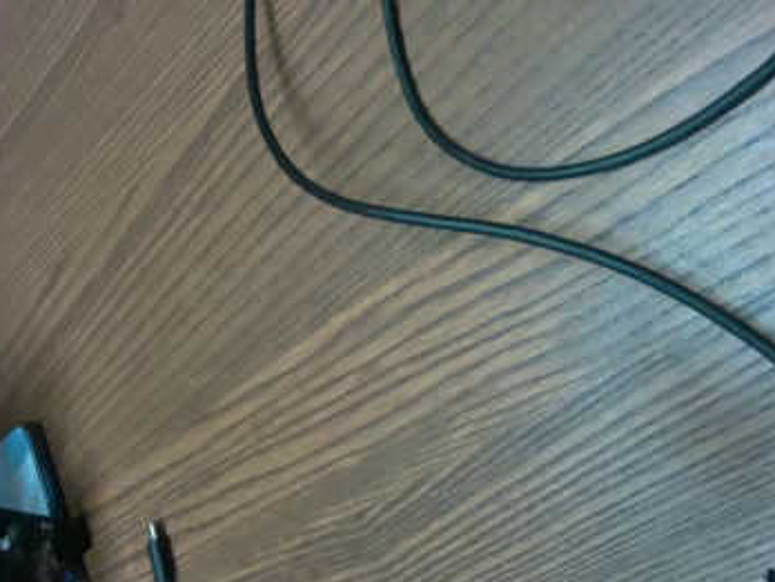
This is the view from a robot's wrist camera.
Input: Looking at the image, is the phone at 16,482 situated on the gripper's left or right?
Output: Left, as far as I can tell.
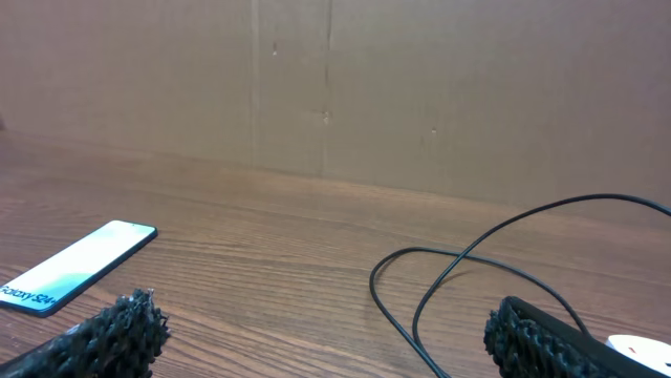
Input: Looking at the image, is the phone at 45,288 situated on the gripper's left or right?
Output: Left, as far as I can tell.
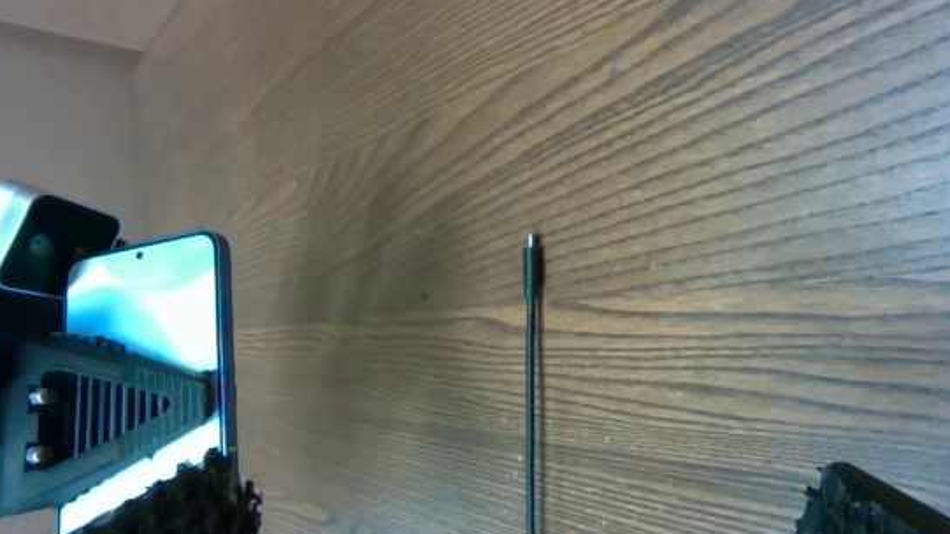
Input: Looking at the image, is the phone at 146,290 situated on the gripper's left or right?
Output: Left, as far as I can tell.
